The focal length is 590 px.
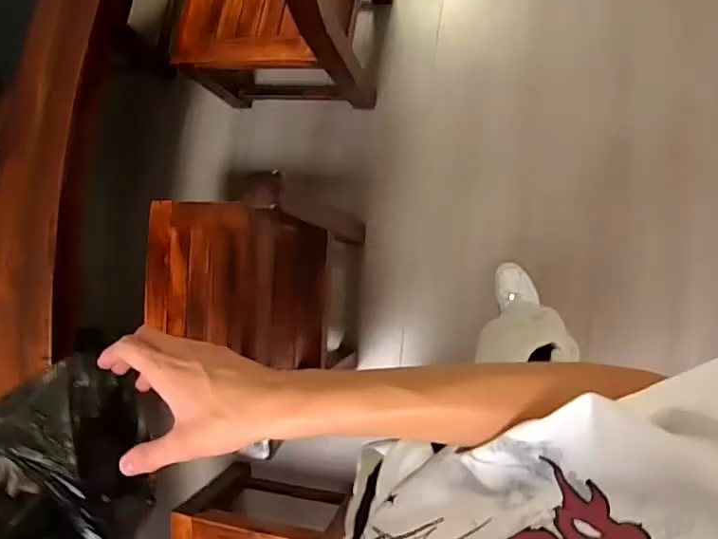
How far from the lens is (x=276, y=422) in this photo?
1.233 ft

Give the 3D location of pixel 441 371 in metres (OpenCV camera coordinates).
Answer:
(0.052, 0.064, 0.362)

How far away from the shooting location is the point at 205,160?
5.571 ft

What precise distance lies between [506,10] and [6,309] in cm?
150.0

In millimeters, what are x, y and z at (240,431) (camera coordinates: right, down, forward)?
(-83, 106, 380)

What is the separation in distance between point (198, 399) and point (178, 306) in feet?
3.066

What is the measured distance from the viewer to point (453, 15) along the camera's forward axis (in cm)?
161.2

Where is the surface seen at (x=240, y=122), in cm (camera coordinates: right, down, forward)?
(-36.3, -43.9, 169.1)

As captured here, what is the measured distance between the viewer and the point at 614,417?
0.280 metres

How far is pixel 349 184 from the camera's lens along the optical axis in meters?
1.650

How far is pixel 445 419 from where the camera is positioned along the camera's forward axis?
35.8cm

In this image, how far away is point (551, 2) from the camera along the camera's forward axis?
5.157 ft

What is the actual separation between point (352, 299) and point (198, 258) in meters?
0.514

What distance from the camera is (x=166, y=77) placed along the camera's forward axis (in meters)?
1.763

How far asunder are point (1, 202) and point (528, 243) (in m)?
1.300

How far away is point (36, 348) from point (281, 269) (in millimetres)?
523

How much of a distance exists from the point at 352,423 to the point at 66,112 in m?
0.934

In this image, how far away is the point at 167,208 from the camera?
1.278 m
